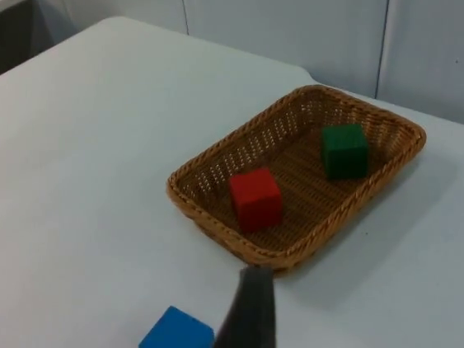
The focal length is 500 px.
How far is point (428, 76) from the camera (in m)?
0.735
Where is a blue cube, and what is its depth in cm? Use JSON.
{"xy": [177, 331], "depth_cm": 45.8}
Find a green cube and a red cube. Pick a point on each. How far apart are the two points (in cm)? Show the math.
Green cube: pixel (344, 142), depth ≈ 61.2 cm
Red cube: pixel (255, 190), depth ≈ 56.2 cm
Gap in the image plane ≈ 12.5 cm
Depth gap = 61.2 − 56.2 = 5.0 cm
Total distance = √(gap in the image plane² + depth gap²) = √(12.5² + 5.0²) = 13.5 cm
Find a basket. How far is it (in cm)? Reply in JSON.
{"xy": [280, 139], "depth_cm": 69.5}
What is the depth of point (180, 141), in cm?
74.5
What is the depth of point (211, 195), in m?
0.631
